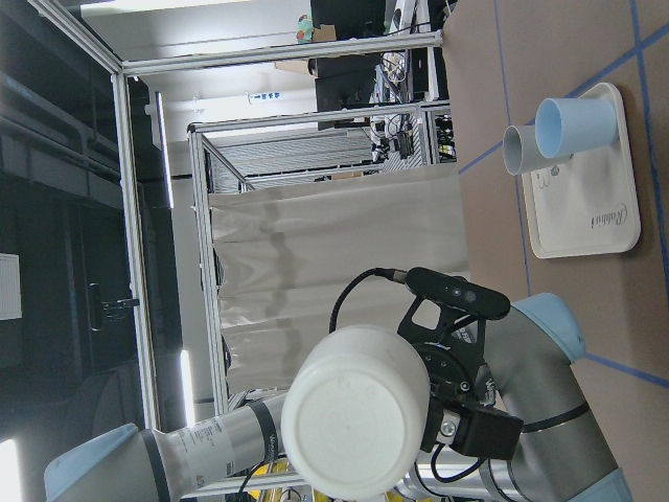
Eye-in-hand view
depth at the spot at pixel (286, 287): 195.6 centimetres
the spot at pixel (476, 156) distance from viewpoint: 118.9 centimetres
distance from camera to the spot at pixel (561, 169): 77.0 centimetres
the spot at pixel (418, 157) depth from viewpoint: 205.6 centimetres
depth at the spot at pixel (551, 201): 81.7 centimetres
the spot at pixel (387, 454) depth (from camera): 24.9 centimetres
